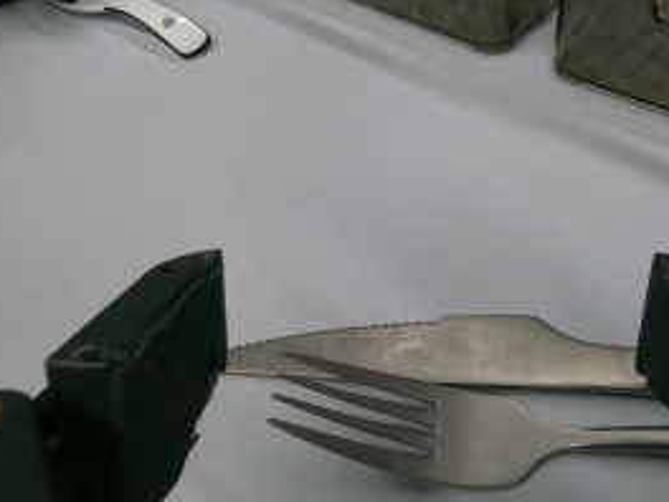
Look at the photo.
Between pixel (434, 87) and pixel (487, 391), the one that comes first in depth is pixel (487, 391).
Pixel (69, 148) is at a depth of 9.2 inches.
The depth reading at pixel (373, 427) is 5.3 inches.
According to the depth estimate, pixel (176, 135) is 8.9 inches from the camera.
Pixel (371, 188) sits 7.3 inches from the camera.
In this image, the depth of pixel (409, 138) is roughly 7.8 inches.
